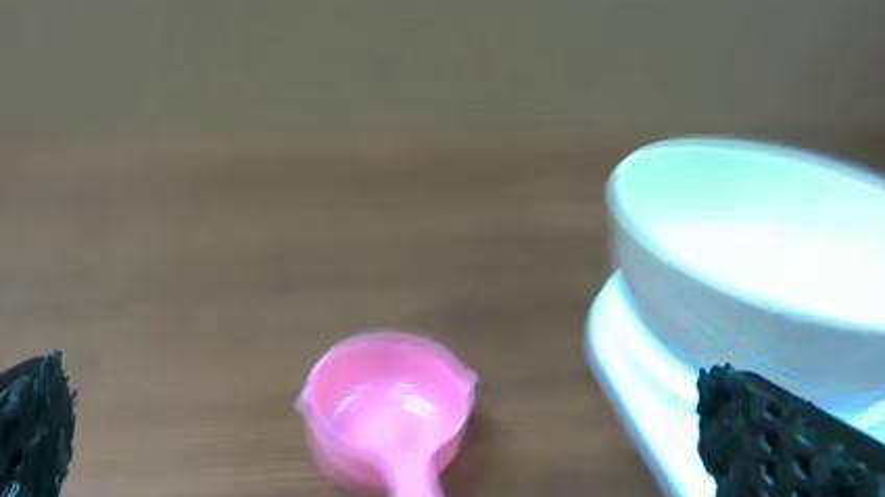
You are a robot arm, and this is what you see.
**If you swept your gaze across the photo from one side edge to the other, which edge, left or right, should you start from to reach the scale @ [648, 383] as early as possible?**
right

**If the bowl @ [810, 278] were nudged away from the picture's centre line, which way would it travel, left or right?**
right

